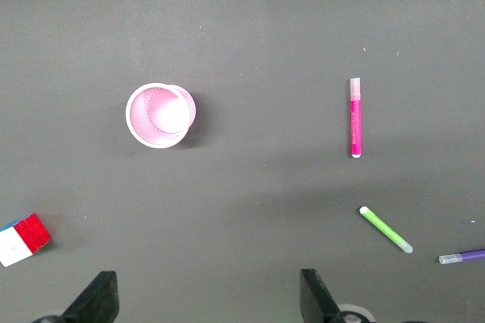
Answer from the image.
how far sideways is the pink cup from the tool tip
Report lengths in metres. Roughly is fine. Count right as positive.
-0.11
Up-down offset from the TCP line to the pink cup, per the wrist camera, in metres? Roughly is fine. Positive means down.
-0.13
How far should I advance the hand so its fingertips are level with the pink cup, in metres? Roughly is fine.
0.37
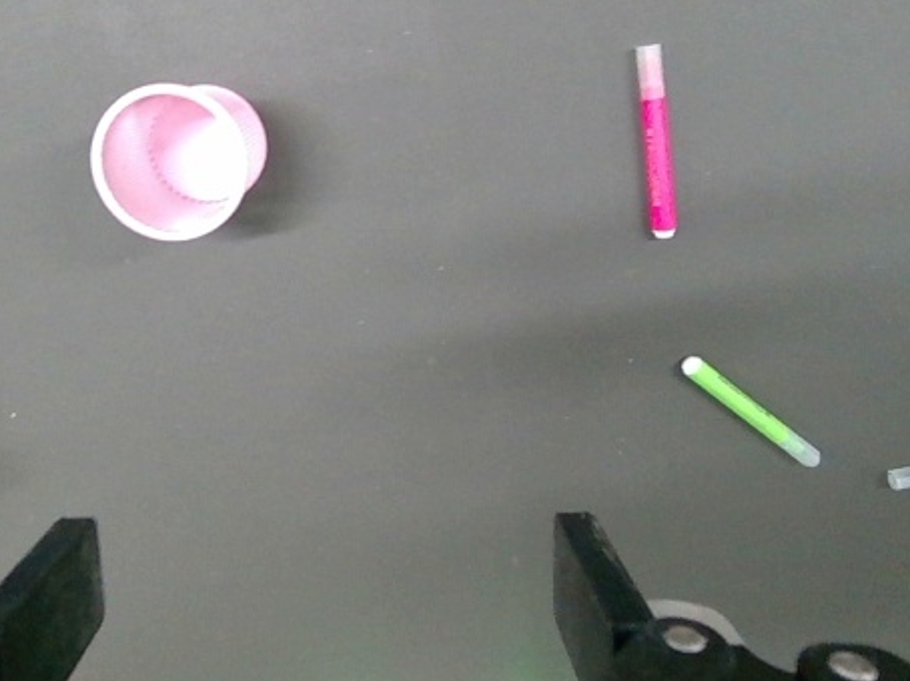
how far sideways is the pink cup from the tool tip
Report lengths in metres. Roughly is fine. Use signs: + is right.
-0.13
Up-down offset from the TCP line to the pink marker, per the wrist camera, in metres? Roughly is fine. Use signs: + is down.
-0.13
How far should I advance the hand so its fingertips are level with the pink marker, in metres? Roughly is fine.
0.38
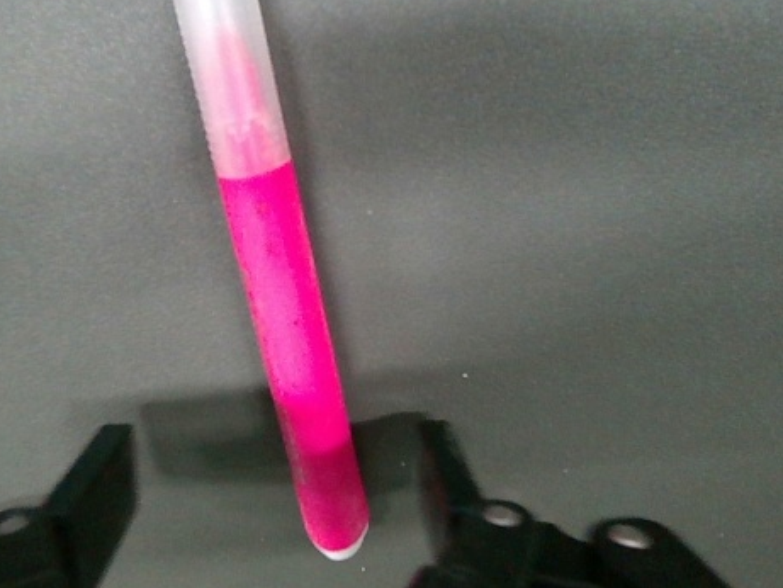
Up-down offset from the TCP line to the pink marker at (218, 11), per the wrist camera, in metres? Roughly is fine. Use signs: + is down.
-0.11
